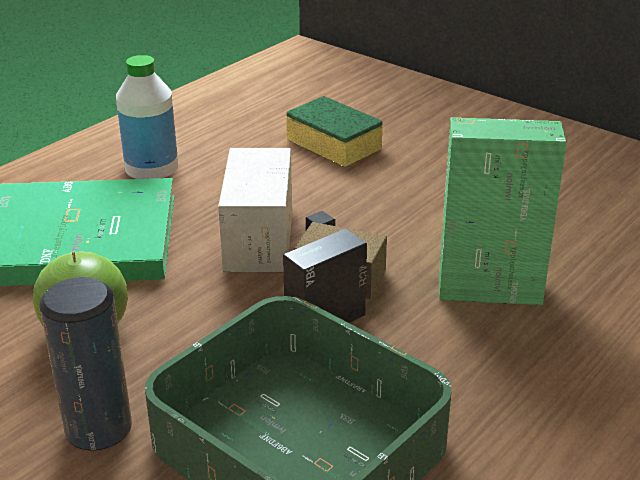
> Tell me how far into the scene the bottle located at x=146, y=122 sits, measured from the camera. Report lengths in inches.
Roughly 43.0 in.
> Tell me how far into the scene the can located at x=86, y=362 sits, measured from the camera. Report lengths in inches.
Roughly 28.4 in.
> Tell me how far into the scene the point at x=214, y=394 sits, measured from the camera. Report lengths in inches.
Roughly 32.4 in.
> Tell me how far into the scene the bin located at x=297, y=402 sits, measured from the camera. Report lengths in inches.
Roughly 32.1 in.
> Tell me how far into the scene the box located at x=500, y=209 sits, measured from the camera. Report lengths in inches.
Roughly 34.5 in.
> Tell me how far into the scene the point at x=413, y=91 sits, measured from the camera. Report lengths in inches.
Roughly 52.4 in.
